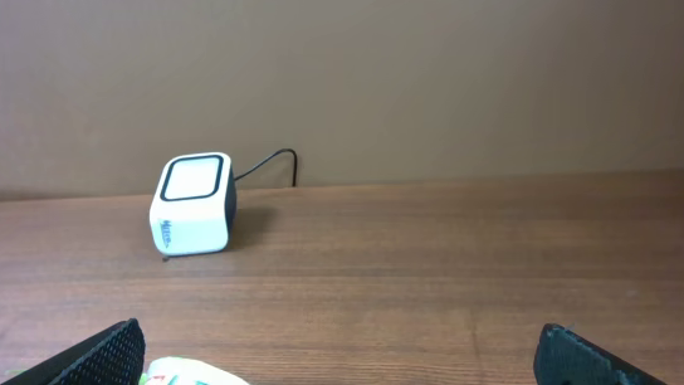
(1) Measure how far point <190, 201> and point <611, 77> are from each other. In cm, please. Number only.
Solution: 56.2
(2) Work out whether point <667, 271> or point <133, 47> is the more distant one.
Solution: point <133, 47>
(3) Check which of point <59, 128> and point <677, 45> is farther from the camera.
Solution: point <59, 128>
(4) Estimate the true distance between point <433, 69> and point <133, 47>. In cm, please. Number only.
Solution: 41.9
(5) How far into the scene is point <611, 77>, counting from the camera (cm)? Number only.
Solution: 53.7
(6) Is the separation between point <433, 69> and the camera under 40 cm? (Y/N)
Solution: N.
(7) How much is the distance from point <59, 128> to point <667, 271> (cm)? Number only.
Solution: 81.5
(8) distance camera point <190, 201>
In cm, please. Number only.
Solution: 47.7
